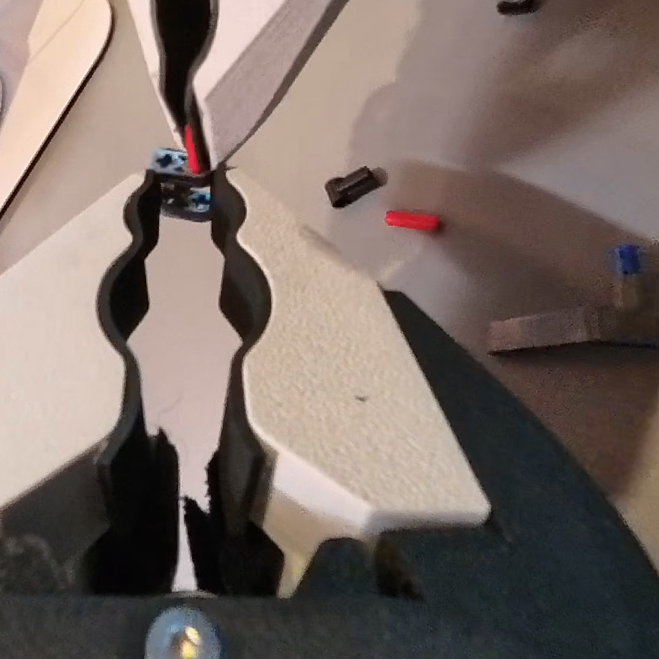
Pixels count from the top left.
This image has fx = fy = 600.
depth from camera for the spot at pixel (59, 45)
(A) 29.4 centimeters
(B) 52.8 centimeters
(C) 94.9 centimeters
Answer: A
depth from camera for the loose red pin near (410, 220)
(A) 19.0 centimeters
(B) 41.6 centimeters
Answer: A
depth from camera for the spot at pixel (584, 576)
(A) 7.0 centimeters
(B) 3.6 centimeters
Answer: A
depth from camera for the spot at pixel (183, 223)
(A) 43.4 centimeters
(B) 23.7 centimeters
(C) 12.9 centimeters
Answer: B
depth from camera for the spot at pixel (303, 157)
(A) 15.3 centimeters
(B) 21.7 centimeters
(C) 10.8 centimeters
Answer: B
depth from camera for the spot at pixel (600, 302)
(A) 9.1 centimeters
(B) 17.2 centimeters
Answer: B
